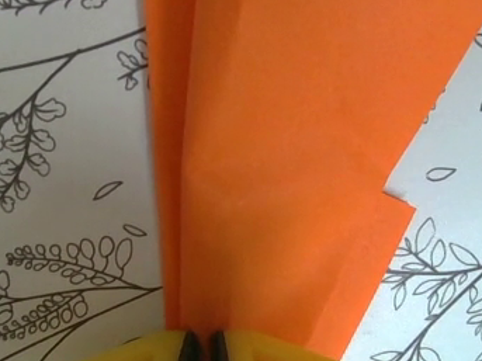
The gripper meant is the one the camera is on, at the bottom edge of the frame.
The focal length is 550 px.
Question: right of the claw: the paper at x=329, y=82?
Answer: Yes.

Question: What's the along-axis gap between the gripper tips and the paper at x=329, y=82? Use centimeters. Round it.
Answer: 1

